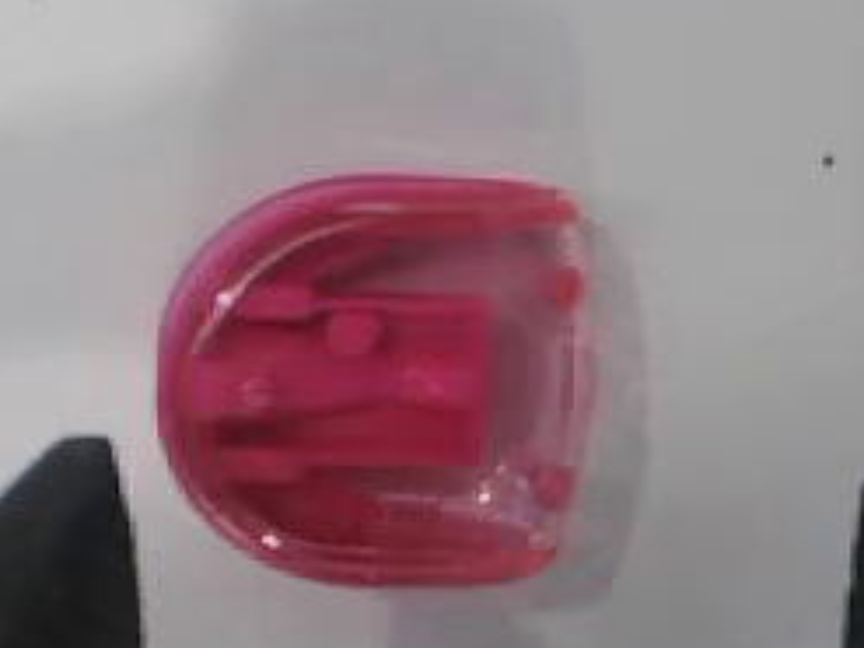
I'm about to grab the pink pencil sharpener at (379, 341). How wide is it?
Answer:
4.0 cm
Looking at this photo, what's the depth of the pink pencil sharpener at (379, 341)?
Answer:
15.8 cm
